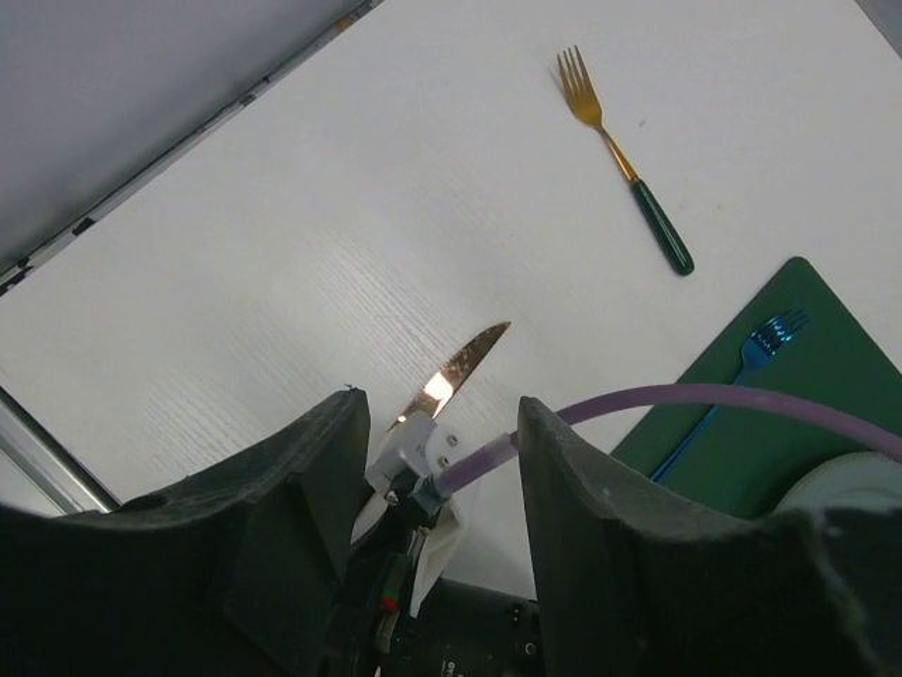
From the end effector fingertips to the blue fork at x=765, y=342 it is 0.37 meters.
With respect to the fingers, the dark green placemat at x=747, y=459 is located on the right.
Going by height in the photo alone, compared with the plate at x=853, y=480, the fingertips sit higher.
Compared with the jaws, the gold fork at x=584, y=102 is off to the right.
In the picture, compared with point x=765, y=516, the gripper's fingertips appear higher.
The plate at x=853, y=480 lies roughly 0.42 meters from the fingertips.
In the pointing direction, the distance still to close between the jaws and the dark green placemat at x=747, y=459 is 0.12 meters.
